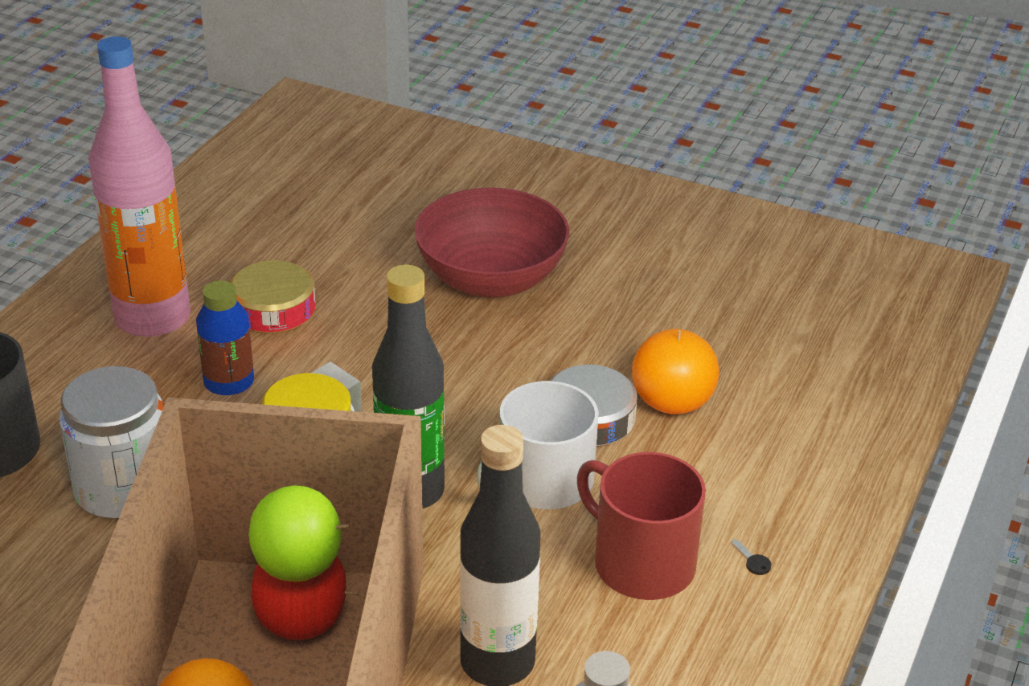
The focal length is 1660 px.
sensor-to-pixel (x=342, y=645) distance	1.32 m
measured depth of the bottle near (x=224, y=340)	1.53 m
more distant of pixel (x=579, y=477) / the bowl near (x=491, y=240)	The bowl near (x=491, y=240)
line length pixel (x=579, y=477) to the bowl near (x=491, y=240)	0.43 m
